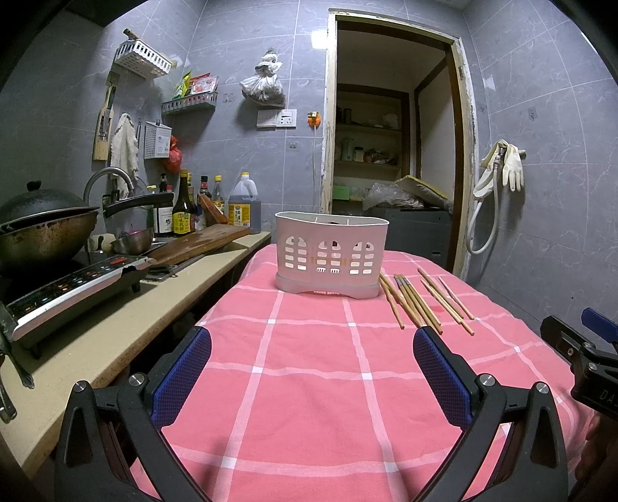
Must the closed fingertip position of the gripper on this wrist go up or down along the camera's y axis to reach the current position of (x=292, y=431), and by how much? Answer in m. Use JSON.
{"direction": "down", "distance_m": 0.090}

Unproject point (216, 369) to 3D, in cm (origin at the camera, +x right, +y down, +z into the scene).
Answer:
(-9.1, 10.6, 20.0)

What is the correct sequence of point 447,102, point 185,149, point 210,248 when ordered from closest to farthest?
point 210,248
point 185,149
point 447,102

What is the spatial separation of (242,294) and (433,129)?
77.36 inches

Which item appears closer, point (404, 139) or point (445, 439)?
point (445, 439)

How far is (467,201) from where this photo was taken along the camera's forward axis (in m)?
0.96

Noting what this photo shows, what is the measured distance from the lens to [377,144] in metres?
2.10

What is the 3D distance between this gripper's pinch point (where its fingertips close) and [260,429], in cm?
9.7

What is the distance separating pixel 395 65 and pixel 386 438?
259.1 centimetres

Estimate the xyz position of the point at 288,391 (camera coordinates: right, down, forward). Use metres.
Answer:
(-0.019, 0.113, 0.182)

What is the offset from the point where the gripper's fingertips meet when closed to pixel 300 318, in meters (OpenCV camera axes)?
(-0.013, 0.046, 0.191)

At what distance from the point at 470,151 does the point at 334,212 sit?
1.48 metres

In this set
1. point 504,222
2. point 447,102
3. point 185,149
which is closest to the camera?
point 504,222

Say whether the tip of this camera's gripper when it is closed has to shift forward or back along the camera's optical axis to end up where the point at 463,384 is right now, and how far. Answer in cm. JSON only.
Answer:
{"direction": "back", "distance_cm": 6.8}

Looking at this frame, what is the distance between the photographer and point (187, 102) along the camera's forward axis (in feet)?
2.56

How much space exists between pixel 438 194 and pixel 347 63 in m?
1.61

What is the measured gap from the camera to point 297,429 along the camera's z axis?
0.14m

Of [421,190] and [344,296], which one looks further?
[421,190]

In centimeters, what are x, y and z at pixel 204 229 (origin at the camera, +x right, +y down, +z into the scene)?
(-37.8, -10.9, 78.0)

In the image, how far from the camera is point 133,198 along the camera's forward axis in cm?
40.7

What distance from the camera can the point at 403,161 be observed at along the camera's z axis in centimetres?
205.5

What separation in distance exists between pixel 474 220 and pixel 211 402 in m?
1.10

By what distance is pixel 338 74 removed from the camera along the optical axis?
5.894 ft

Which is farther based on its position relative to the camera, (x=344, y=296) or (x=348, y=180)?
(x=348, y=180)

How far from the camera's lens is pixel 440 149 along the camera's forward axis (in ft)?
4.82

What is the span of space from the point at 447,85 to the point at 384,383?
193.1 centimetres

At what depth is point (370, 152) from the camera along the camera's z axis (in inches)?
83.85
